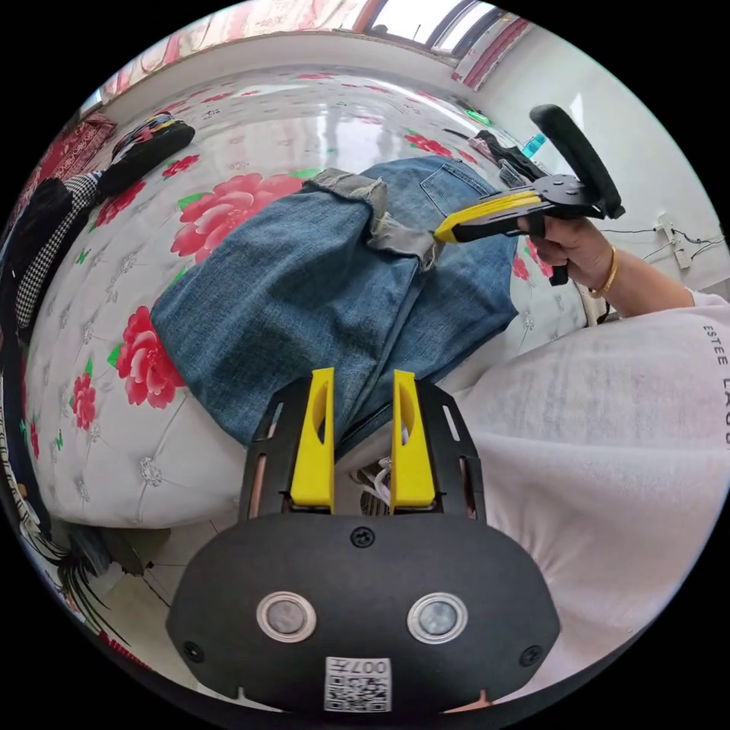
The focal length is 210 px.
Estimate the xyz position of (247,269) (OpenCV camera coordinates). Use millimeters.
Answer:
(-111, -94, 168)

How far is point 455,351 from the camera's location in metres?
0.25

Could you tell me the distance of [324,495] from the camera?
0.203ft

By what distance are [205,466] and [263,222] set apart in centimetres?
27.3

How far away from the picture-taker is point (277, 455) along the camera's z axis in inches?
2.84

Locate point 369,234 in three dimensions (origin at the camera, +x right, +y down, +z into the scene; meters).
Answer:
(0.002, -0.157, 0.219)

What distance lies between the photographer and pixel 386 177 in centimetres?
26.8

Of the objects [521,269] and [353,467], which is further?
[521,269]

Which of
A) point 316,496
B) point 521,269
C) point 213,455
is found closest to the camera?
point 316,496

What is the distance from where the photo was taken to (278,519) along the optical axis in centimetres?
4.8

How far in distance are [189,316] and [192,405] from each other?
97mm

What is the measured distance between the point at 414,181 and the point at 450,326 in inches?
11.26

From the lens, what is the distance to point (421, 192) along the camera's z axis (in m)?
0.29

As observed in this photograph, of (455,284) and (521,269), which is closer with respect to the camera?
(455,284)

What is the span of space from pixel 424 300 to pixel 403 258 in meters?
0.06

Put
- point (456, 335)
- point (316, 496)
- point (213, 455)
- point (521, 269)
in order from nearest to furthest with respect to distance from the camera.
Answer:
point (316, 496)
point (213, 455)
point (456, 335)
point (521, 269)

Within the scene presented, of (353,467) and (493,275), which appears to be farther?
(493,275)

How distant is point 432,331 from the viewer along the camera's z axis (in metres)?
0.25

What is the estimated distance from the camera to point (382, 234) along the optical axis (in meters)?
0.22

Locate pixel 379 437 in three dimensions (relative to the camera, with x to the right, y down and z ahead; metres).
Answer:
(0.015, 0.077, 0.240)

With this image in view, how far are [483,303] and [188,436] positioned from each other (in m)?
0.41

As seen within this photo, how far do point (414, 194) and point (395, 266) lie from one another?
0.653ft

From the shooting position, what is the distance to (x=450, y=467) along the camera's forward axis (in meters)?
0.07
